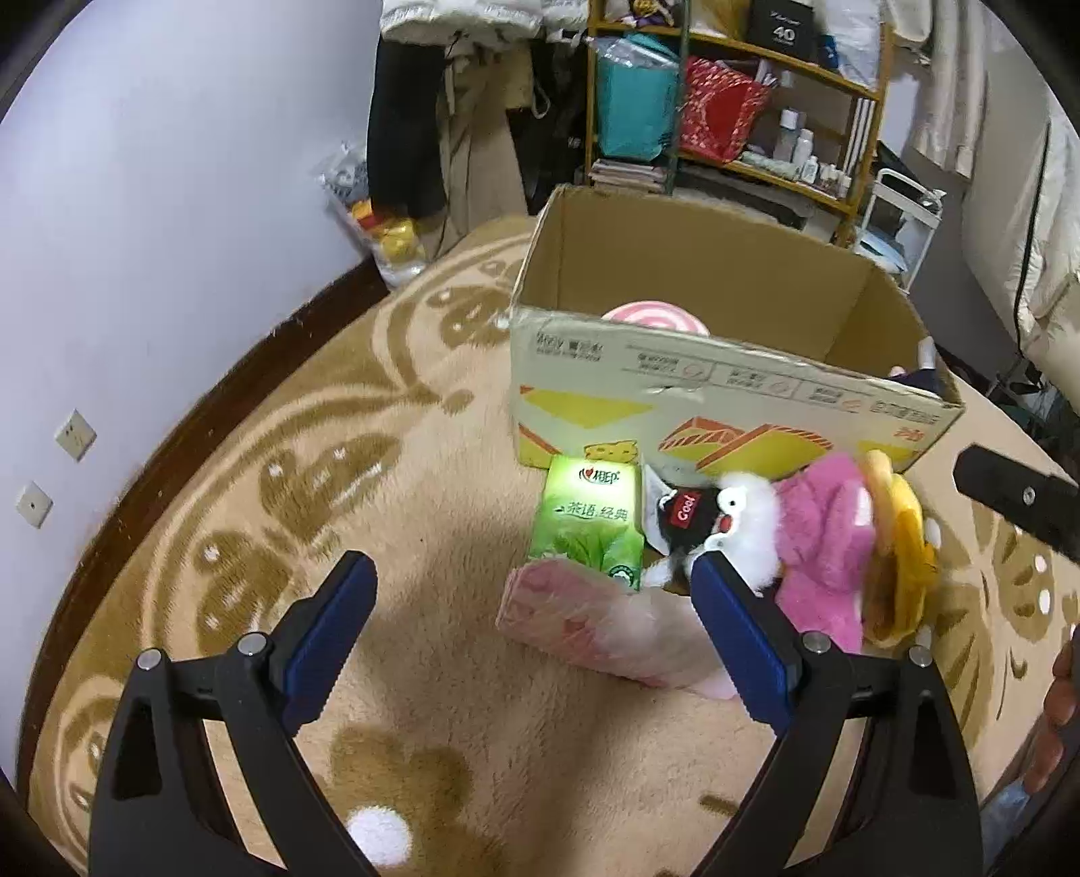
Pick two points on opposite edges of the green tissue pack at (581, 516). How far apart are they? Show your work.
Real size ≈ 5.0 cm
Opposite edges: (536, 508), (638, 528)
Size in pixels = √((638 − 536)² + (528 − 508)²) = 104 px
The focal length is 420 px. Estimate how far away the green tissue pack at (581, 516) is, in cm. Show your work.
Distance from the camera = focal length × real size / size in pixels = 420 × 5.0 / 104 = 20.2 cm
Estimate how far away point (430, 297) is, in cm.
37.0
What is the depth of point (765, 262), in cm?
23.8
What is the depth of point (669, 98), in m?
0.641
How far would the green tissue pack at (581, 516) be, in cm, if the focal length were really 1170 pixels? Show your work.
Distance from the camera = focal length × real size / size in pixels = 1170 × 5.0 / 104 = 56.2 cm
